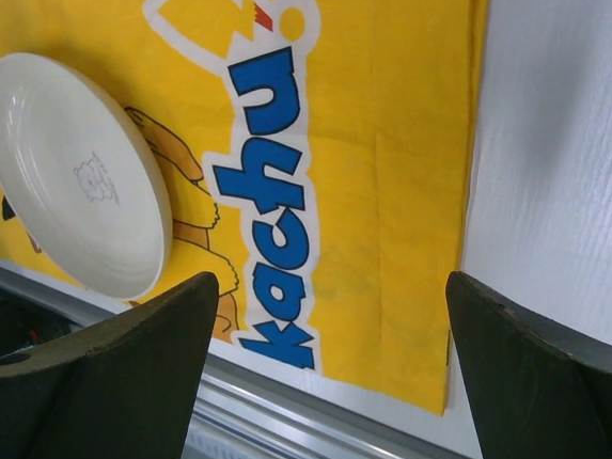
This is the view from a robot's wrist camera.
- need to line the fingers up with the plate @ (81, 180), which way, left or right?
- Left
- How far is the plate from me, looking through this camera? Use cm.
- Approximately 34.6 cm
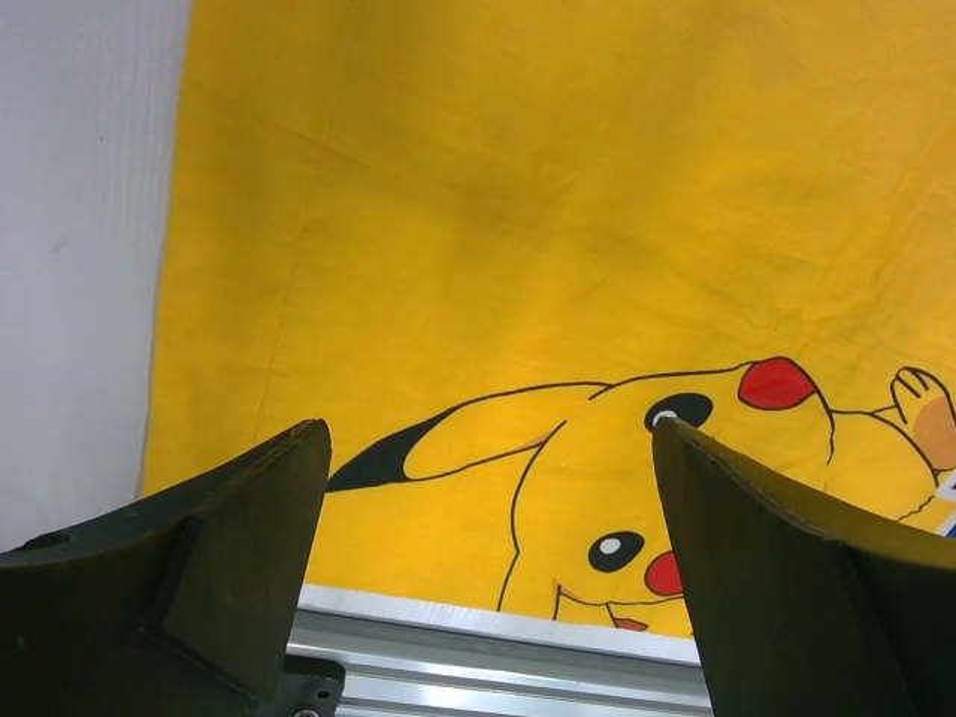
- need to line the fingers up with the yellow cloth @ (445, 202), which way, left or right?
- Left
- How far is the yellow cloth from me, looking through this camera? Use cm.
- Approximately 20.4 cm
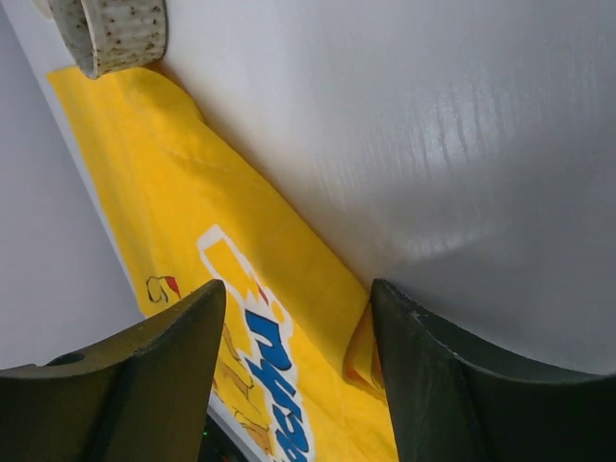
- need to line the fingers up with the small speckled cup @ (110, 36), which way, left or right?
- Left
- How far is the cloth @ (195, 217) from me, looking through this camera? Use cm.
- Approximately 27.1 cm
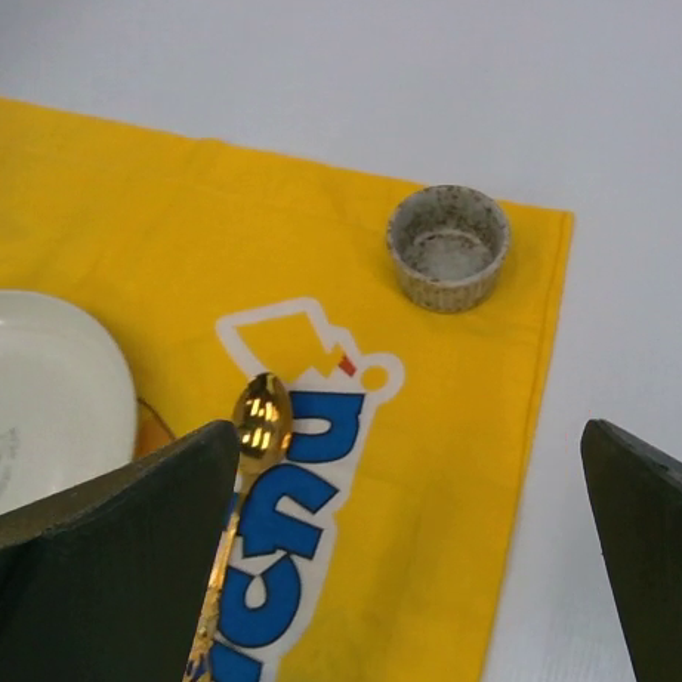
- need to line the fingers up with the plate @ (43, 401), which way, left or right?
- Left
- How far is the small speckled cup from me, looking through this camera? Use cm.
- Approximately 37.6 cm
